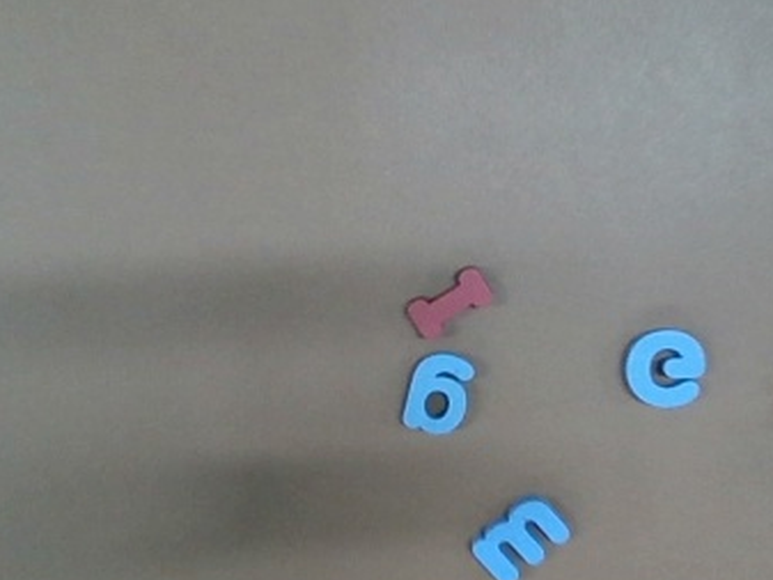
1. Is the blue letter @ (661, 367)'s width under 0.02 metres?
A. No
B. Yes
A
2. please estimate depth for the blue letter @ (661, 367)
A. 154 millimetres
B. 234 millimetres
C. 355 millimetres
C
